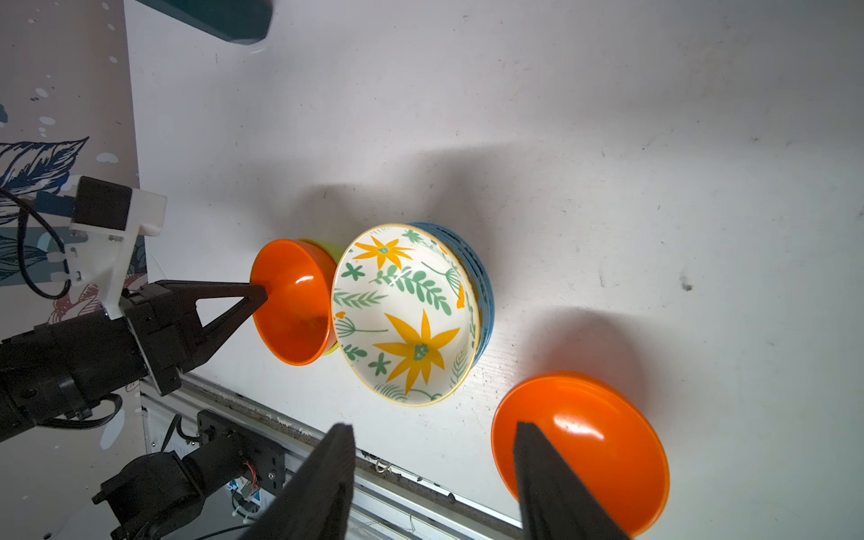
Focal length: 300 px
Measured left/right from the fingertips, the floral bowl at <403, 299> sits 2.7 cm left.
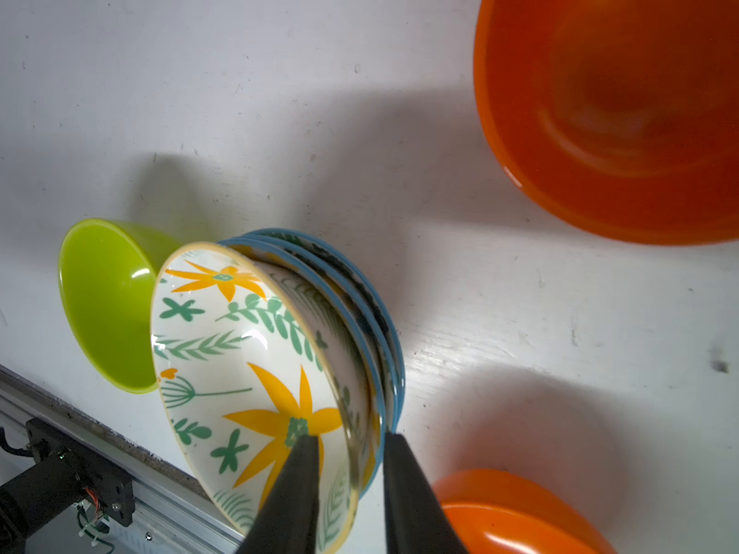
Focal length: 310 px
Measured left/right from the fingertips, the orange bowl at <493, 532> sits 8.0 cm right.
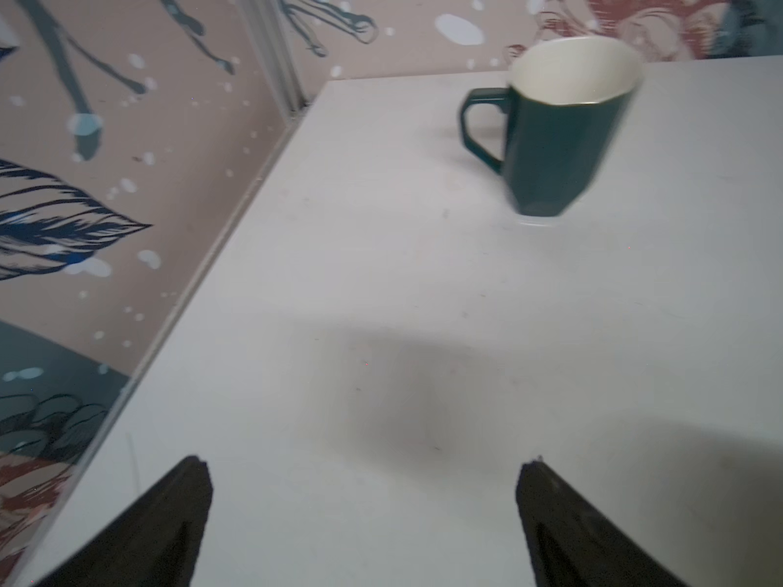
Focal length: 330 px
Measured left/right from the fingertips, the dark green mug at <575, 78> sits 16.3 cm right.
